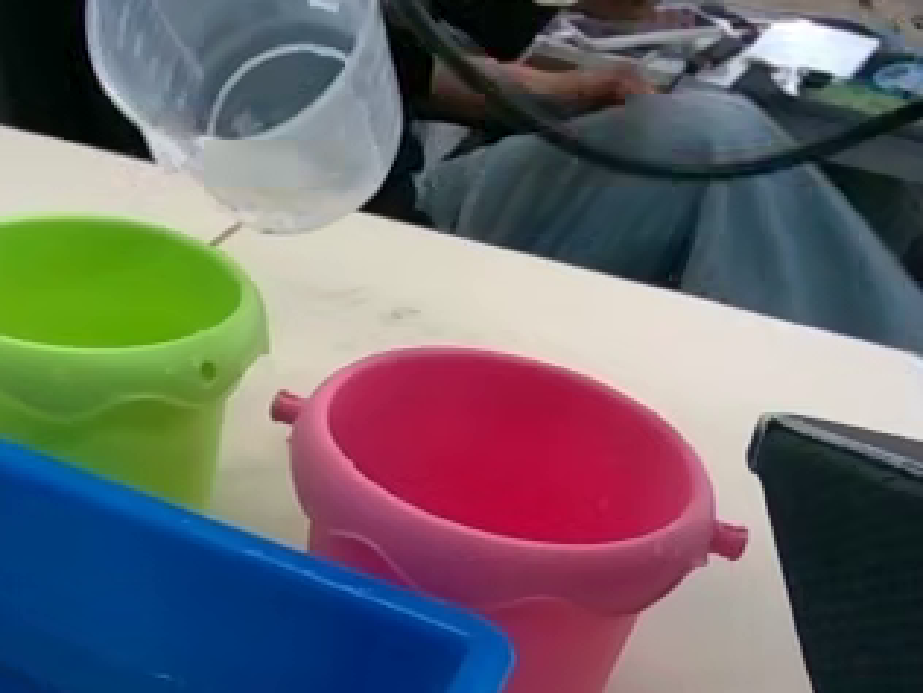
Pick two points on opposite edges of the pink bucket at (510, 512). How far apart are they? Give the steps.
Actual size ≈ 11.0 cm
Endpoints: (407, 353), (612, 669)
Size in pixels = √((612 − 407)² + (669 − 353)²) = 377 px
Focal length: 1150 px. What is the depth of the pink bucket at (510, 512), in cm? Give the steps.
Distance from the camera = focal length × actual size ÷ size in pixels = 1150 × 11.0 ÷ 377 = 33.6 cm
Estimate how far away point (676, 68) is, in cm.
111.4
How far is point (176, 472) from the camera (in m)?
0.35
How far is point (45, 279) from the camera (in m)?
0.41
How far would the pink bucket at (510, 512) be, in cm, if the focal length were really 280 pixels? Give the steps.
Distance from the camera = focal length × actual size ÷ size in pixels = 280 × 11.0 ÷ 377 = 8.2 cm
